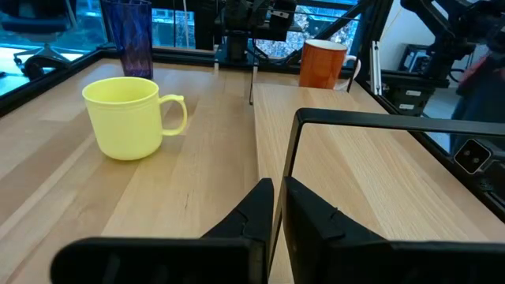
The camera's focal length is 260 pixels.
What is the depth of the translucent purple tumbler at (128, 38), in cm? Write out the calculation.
Real size ≈ 7.7 cm
Opposite edges: (113, 39), (151, 38)
Apparent size = √((151 - 113)² + (39 - 38)²) = 38 px
Distance from the camera = focal length × real size / apparent size = 260 × 7.7 / 38 = 52.7 cm
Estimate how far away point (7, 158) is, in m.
0.324
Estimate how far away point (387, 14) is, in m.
0.698
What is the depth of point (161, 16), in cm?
101.6
